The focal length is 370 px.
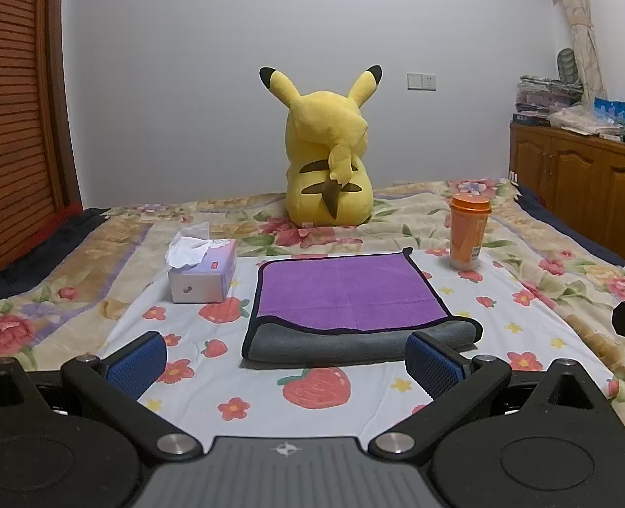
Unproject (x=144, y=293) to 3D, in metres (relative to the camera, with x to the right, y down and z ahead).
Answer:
(-0.291, 0.070, 0.592)

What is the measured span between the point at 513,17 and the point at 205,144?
1.96m

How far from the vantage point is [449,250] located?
0.75 meters

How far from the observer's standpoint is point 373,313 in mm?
535

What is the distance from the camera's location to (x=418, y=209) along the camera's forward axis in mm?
1070

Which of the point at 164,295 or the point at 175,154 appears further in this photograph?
the point at 175,154

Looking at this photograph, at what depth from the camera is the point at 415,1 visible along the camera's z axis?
1601 millimetres

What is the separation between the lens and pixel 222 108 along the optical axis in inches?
68.87

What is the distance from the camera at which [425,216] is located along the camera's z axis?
39.80 inches

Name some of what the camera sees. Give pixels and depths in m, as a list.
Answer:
- yellow plush toy [328, 164]: 0.889 m
- bed [549, 263]: 0.708 m
- tissue box [203, 276]: 0.558 m
- towel [347, 303]: 0.565 m
- orange cup [468, 231]: 0.631 m

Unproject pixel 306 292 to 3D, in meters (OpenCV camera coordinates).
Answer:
(-0.009, 0.062, 0.598)

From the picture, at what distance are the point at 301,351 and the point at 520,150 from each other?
1995 millimetres

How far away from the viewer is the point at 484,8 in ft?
5.27

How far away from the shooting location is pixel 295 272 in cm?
67.0

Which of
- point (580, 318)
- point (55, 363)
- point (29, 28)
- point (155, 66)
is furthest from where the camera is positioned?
point (155, 66)

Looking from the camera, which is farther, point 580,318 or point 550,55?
point 550,55

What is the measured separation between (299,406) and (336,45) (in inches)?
70.91

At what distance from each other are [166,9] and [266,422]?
6.484 feet
